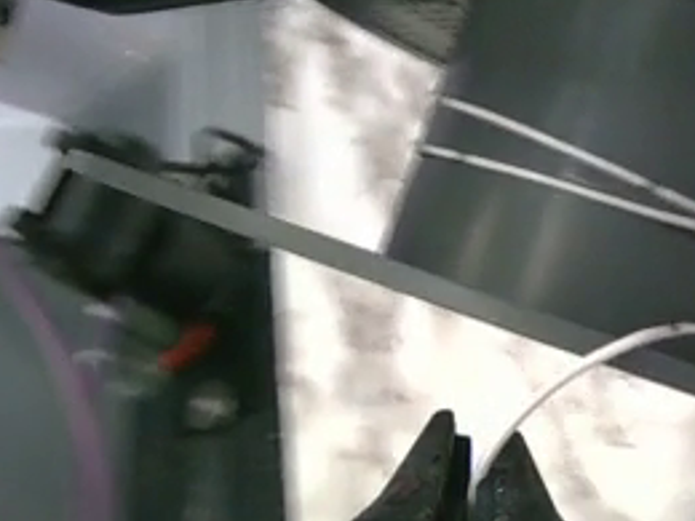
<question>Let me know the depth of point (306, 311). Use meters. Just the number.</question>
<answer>0.64</answer>
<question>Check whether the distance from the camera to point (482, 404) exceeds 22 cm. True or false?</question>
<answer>True</answer>
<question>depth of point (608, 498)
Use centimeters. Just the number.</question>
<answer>45</answer>
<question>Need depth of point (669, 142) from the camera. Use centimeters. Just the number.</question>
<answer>18</answer>
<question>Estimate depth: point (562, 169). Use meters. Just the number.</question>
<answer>0.18</answer>
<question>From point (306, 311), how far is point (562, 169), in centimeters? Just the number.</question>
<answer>46</answer>
